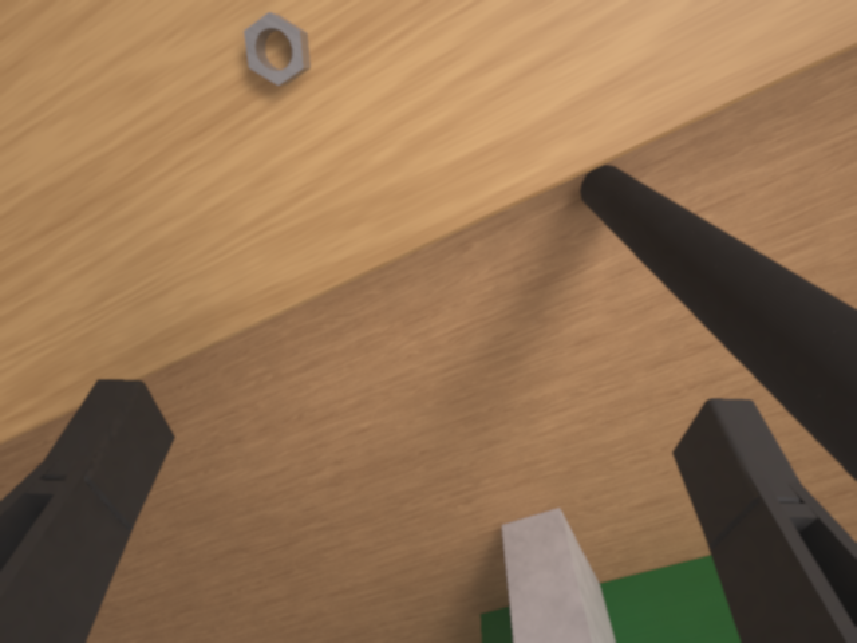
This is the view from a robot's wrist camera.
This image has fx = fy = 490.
1. Which way is the nut seen at x=260, y=55 from the fingertips, left or right, and how far? Roughly is fine. Write numbers in words.
Left: six centimetres.
2. Whether the spot at x=86, y=196 is to the gripper's right.
No.
3. Estimate how much forward motion is left before the fingertips draw level with the nut seen at x=260, y=55. Roughly is fine. Write numbers in words.
Thirteen centimetres.
4. What's the left-right separation from the fingertips to the spot at x=118, y=350? Roughly is fine. Write numbers in words.
Left: fifteen centimetres.
5. Is 9 centimetres more than the distance from the fingertips to the spot at x=139, y=277?
No.
6. How far forward must the end effector still travel before its fingertips come level with the spot at x=86, y=196? Roughly is fine. Write numbers in words.
Twelve centimetres.
